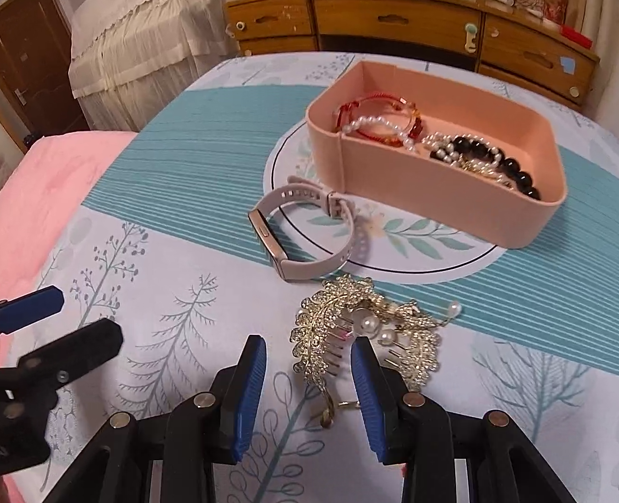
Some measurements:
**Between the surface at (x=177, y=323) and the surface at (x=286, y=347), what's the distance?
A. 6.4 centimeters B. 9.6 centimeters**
A.

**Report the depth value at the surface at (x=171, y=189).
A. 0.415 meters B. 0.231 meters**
B.

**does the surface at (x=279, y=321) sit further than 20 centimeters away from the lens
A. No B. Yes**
A.

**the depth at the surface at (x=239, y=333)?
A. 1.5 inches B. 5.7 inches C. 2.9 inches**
B.

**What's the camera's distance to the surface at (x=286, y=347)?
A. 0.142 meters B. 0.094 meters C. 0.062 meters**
A.

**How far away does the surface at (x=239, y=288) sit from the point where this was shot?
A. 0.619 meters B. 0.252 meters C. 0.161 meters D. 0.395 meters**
C.

